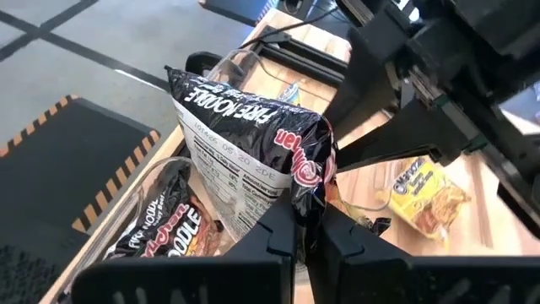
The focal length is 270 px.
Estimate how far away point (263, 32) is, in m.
0.557
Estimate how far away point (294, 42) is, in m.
0.565
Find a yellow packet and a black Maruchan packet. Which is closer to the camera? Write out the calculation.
Yellow packet: pixel (426, 198), depth ≈ 40.6 cm
Black Maruchan packet: pixel (259, 140), depth ≈ 11.0 cm
Comparison: 11.0 < 40.6
Closer to the camera: black Maruchan packet
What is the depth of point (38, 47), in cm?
139.5
